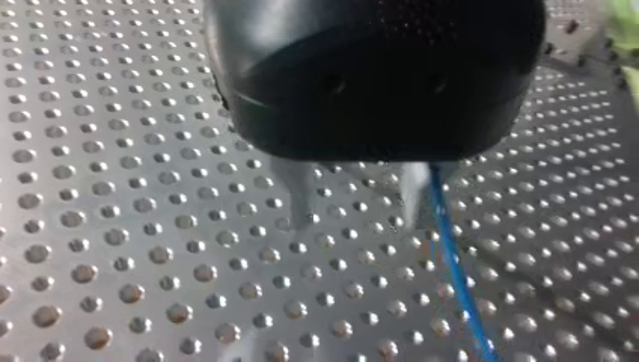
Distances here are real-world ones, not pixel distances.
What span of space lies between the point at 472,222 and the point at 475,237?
11 mm

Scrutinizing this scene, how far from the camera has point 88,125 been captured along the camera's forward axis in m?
0.23

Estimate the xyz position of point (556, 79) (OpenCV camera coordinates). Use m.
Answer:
(0.197, -0.098, 0.390)

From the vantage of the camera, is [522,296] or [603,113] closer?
[522,296]

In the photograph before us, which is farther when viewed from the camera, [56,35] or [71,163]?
[56,35]

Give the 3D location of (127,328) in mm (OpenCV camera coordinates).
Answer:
(-72, 48, 167)

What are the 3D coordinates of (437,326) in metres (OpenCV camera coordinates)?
(0.049, 0.057, 0.199)

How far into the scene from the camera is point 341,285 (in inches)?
7.91

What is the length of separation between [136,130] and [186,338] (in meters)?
0.12

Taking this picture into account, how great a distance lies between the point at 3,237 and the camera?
0.18 m

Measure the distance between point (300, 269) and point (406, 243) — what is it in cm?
5.9

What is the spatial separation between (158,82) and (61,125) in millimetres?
61

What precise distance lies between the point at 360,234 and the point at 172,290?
9.0cm

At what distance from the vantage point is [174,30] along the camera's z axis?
0.30 m

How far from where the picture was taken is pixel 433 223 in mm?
239

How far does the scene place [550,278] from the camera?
0.766ft

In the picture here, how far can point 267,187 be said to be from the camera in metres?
0.23

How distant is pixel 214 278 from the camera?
0.19m

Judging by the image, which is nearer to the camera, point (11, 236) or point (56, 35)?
point (11, 236)

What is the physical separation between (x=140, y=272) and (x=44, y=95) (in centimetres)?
12.2

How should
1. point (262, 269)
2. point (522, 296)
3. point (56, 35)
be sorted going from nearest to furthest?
point (262, 269)
point (522, 296)
point (56, 35)

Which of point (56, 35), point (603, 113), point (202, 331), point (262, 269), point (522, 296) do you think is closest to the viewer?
point (202, 331)

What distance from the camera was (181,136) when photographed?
9.54 inches
